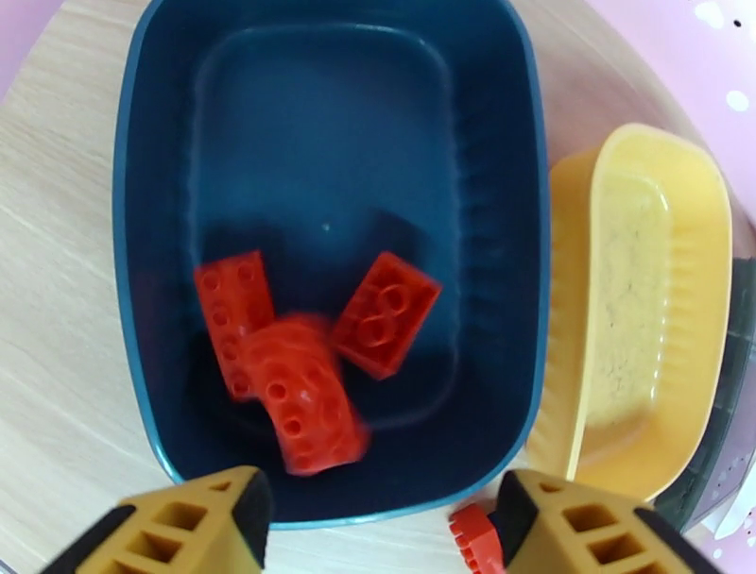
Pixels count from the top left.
[request] If only the right half of the picture were blacked out, would the yellow rounded plastic tray @ [642, 227] be mostly blacked out too?
[reply] yes
[request] Which vertical line of a 3x3 composition grid lies farther from the yellow rounded plastic tray @ [642, 227]: left or right?
[reply] left
[request] In the camera view, is neither 'the gripper is left of the small red studded plastic brick @ [476, 536]' nor 'the small red studded plastic brick @ [476, 536] is right of the gripper' false?
[reply] yes
